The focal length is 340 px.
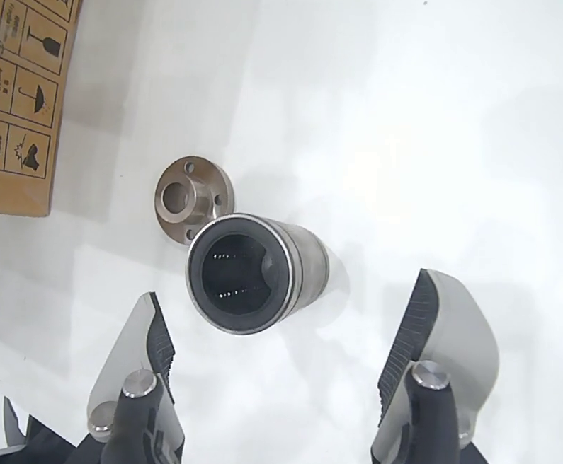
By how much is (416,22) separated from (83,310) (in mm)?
297

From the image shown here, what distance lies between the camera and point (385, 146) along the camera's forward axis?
19.2cm

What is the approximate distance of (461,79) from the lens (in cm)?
17.9

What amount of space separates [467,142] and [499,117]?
0.061 ft

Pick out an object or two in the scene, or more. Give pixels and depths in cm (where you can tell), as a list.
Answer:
- table [471, 108]: 17.7 cm
- metal sleeve [251, 274]

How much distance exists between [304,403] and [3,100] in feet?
0.917

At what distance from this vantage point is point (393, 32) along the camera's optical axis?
0.627ft

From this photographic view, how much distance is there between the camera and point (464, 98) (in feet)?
0.586

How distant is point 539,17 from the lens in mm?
167

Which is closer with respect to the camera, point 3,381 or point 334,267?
point 334,267

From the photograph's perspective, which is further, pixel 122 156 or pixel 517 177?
pixel 122 156

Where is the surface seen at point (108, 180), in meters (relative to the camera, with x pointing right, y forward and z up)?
(-0.127, 0.260, 0.036)

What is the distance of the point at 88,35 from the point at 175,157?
12.6 centimetres

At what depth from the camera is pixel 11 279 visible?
0.299 m

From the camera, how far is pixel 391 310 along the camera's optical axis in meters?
0.188

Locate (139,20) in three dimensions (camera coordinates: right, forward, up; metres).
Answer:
(-0.098, 0.251, 0.146)

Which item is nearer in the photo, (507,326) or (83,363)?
(507,326)

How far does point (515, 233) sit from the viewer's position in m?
0.169
